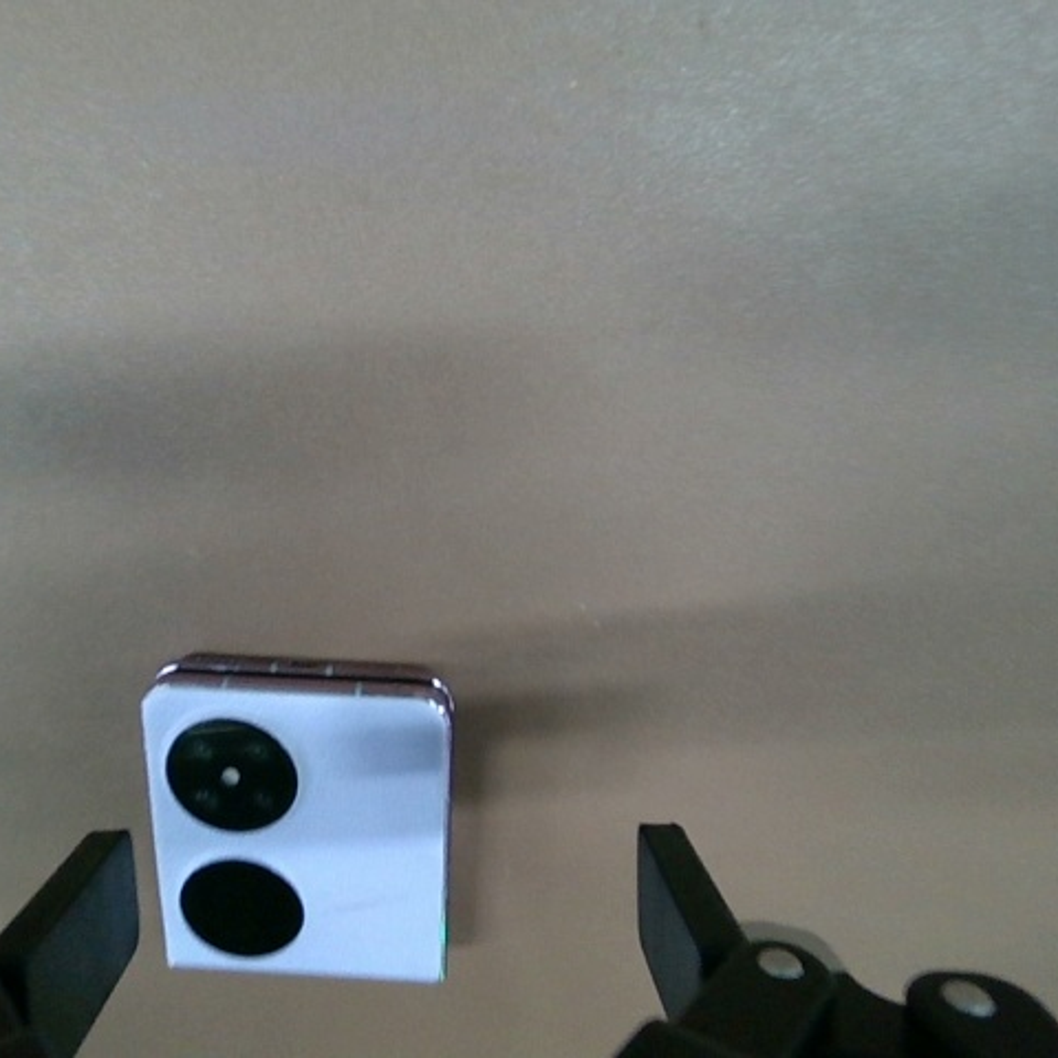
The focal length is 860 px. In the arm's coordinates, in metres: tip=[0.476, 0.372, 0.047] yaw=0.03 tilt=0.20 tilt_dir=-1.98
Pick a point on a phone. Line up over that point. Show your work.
Phone: pixel (298, 772)
Going straight down, the gripper lands at: (407, 752)
Offset right in the picture ≈ -0.026 m
Offset up in the picture ≈ -0.007 m
Picture right, in the arm's axes = (cos(yaw), sin(yaw)) = (cos(0.03), sin(0.03)) = (1.000, 0.030)
Picture up, in the arm's axes = (-sin(yaw), cos(yaw)) = (-0.030, 1.000)
Move = offset right · picture right + offset up · picture up = -0.026 · (1.000, 0.030) + (-0.007) · (-0.030, 1.000) = (-0.026, -0.008) m
Target = tip + move = (0.476, 0.372) + (-0.026, -0.008) = (0.450, 0.364) m
Distance to move = √((-0.026)² + (-0.008)²) = 0.027 m
Lined up before moving (within 0.02 m)? 0.027 ≥ 0.02, so no
